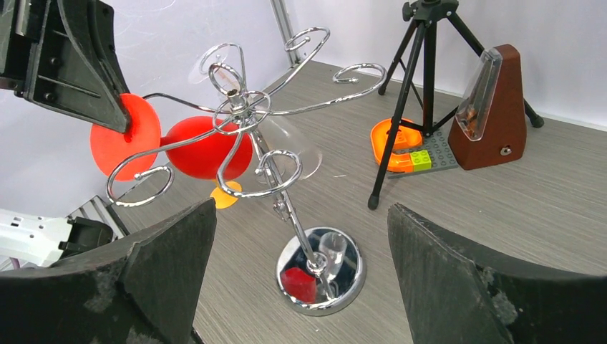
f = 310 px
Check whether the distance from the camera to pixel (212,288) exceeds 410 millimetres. yes
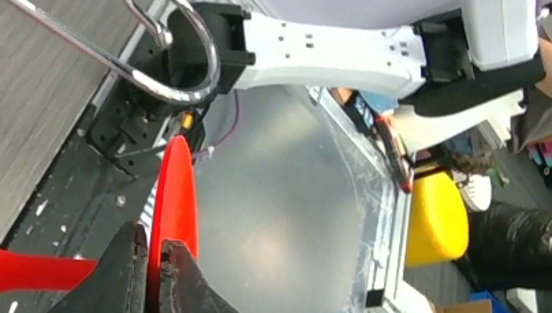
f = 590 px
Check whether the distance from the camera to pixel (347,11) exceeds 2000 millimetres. no
